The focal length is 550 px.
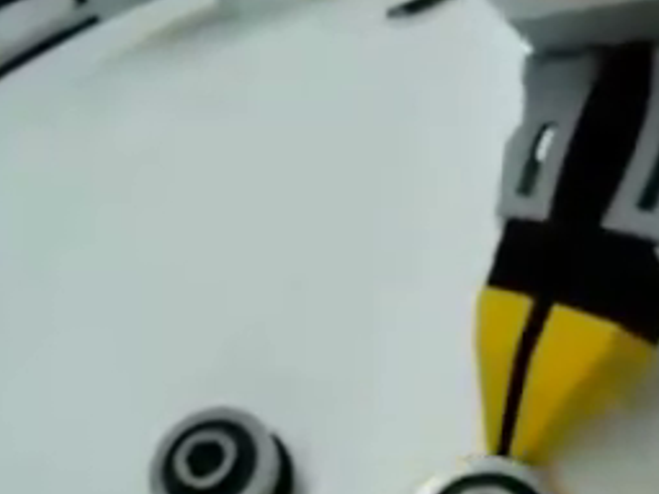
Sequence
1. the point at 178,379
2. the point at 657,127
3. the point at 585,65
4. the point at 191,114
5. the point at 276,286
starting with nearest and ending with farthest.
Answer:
the point at 657,127 → the point at 585,65 → the point at 178,379 → the point at 276,286 → the point at 191,114

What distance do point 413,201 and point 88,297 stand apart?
171mm

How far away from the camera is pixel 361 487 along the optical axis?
0.149m

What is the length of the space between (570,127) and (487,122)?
0.576 feet

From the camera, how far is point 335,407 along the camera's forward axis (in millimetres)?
175

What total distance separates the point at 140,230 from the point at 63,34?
250.2 centimetres

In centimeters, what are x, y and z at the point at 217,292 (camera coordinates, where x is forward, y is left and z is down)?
(23.9, 5.0, 1.9)

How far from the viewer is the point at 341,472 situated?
15.6 cm

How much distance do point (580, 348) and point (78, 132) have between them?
493 mm

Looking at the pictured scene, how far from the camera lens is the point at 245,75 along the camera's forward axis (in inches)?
19.20

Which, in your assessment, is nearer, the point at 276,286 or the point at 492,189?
the point at 276,286

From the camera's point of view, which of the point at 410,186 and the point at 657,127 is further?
the point at 410,186

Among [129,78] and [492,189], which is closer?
[492,189]

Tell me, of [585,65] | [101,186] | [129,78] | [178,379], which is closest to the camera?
[585,65]

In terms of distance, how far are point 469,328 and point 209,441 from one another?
0.322 feet

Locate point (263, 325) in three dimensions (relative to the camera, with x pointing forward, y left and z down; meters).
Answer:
(0.215, 0.027, 0.030)

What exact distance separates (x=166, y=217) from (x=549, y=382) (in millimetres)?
238

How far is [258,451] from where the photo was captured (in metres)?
0.148

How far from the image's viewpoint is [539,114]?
0.520 feet

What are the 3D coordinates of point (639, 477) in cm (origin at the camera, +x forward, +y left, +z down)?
(12.7, -8.5, 6.7)

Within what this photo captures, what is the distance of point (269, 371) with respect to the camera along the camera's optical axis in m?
0.195

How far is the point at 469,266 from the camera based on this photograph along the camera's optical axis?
0.708 ft

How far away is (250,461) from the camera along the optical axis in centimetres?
14.6
